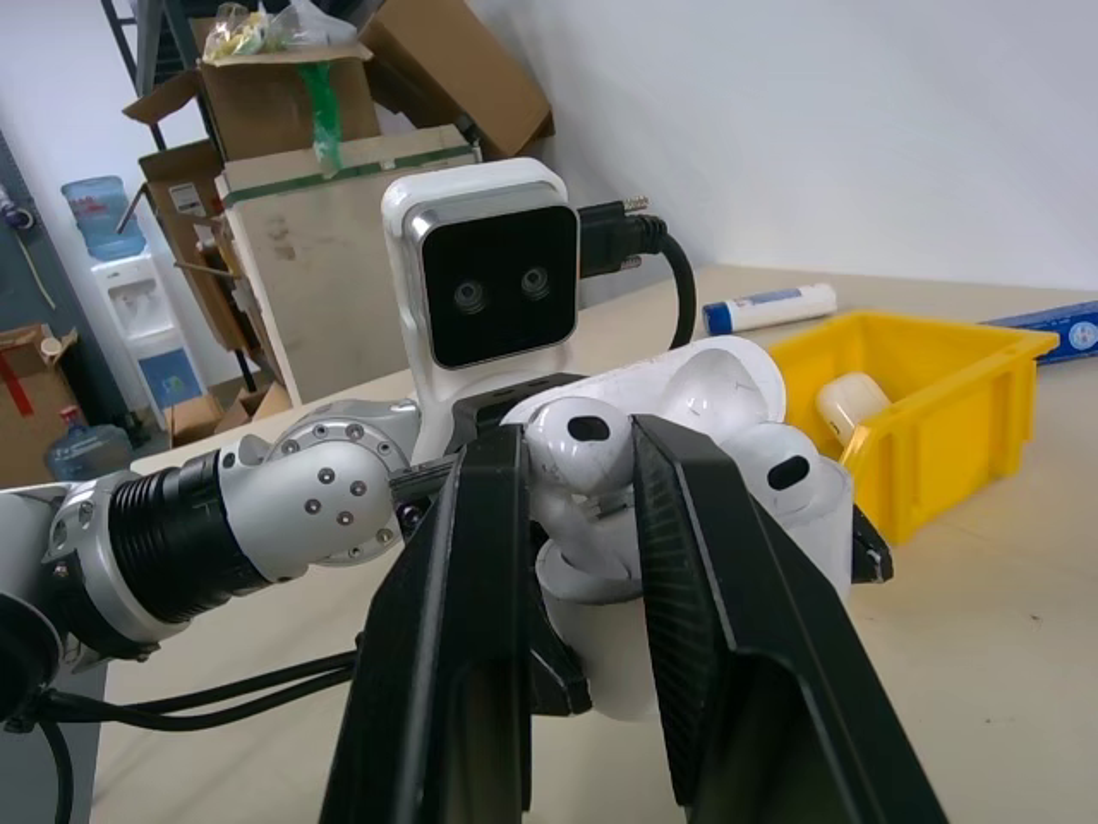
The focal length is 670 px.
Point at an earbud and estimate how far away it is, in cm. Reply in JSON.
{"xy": [776, 455], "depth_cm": 11.0}
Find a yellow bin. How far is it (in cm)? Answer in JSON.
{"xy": [958, 381], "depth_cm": 33.9}
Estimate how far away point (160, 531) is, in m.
0.25
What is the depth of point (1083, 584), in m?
0.30
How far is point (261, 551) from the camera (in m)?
0.26
